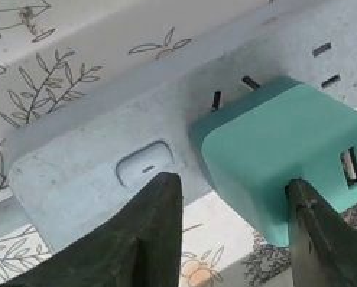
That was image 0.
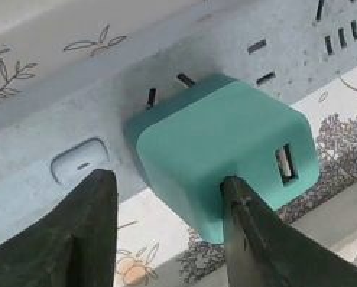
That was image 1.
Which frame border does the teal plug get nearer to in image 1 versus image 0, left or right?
left
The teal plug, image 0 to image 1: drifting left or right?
left
